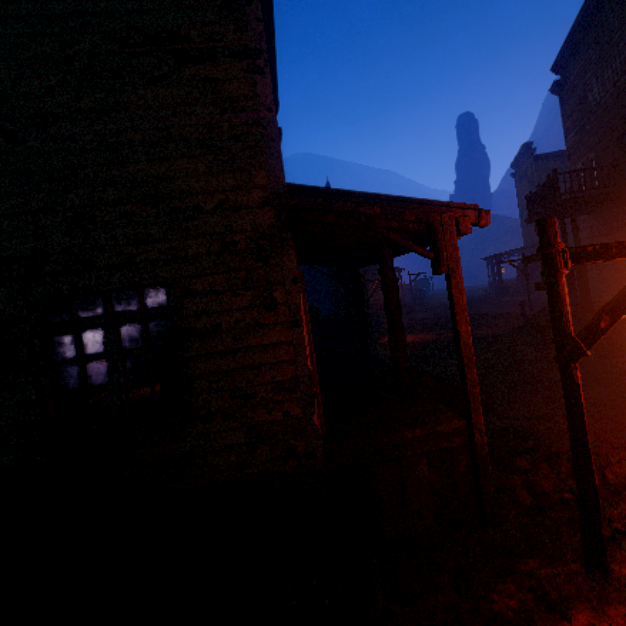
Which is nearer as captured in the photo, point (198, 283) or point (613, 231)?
point (198, 283)

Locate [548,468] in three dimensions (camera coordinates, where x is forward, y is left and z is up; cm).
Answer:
(548, -287, -186)

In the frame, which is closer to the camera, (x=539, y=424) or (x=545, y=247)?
(x=545, y=247)

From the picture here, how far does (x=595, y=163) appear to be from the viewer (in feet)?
63.6

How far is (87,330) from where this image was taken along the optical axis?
14.8 meters

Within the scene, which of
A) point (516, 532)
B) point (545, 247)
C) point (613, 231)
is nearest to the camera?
point (545, 247)

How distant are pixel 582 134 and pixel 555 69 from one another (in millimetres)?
4603

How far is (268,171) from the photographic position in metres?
5.01

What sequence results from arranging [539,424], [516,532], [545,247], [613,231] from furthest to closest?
[613,231]
[539,424]
[516,532]
[545,247]

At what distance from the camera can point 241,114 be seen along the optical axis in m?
4.98

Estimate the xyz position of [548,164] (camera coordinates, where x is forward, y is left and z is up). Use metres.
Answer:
(35.90, -19.77, 12.54)

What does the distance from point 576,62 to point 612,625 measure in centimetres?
2339

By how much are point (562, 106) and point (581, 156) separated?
3742 mm

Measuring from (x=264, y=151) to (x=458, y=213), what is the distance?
2332 millimetres

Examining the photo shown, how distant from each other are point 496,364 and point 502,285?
1060 inches

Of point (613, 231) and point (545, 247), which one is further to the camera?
point (613, 231)

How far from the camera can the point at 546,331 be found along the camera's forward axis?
17.2 meters

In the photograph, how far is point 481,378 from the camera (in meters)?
12.1

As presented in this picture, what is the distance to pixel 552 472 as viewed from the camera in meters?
5.72

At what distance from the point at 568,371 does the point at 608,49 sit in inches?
725

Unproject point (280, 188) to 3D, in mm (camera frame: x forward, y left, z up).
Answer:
(5034, 354, 1403)

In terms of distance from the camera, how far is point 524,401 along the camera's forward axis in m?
9.71

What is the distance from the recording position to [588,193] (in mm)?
20849
